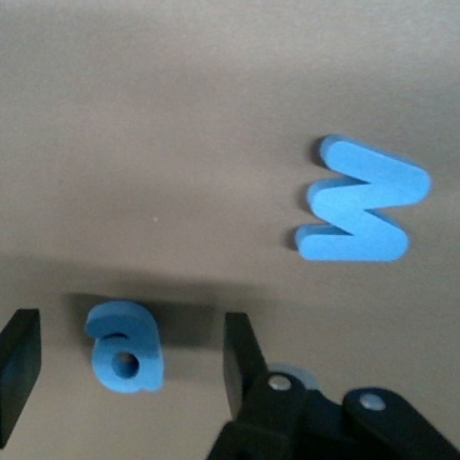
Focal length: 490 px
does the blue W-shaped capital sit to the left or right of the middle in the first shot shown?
Right.

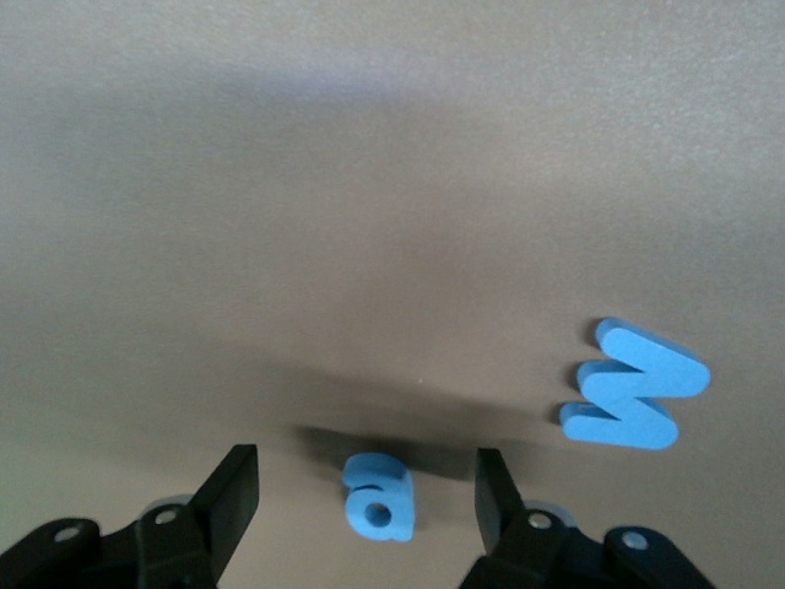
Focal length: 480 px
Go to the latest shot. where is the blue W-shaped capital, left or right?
Right.

